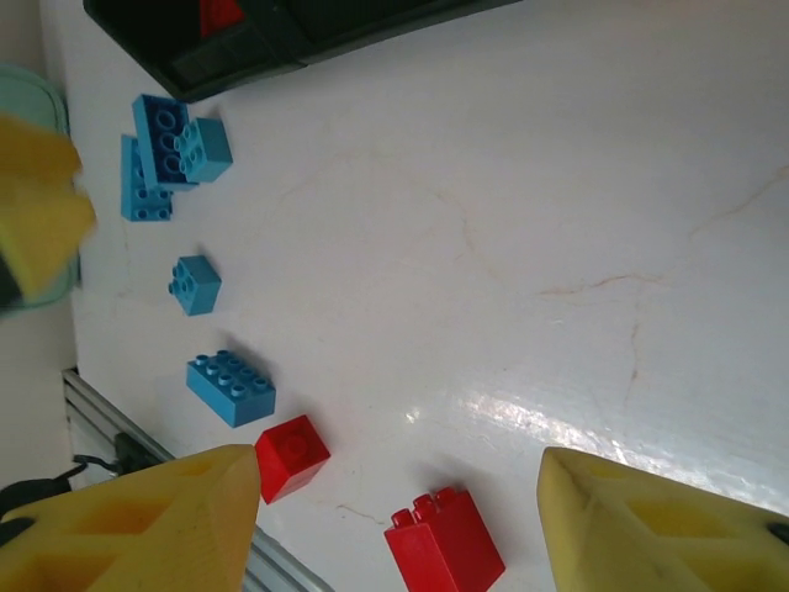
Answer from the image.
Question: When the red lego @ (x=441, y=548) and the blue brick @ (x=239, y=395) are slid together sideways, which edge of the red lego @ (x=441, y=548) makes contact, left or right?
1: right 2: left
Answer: 2

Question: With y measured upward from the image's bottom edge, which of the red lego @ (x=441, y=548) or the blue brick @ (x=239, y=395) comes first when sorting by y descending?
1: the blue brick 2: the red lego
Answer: 1

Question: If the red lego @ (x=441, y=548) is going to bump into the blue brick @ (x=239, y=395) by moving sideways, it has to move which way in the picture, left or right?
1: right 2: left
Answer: 2

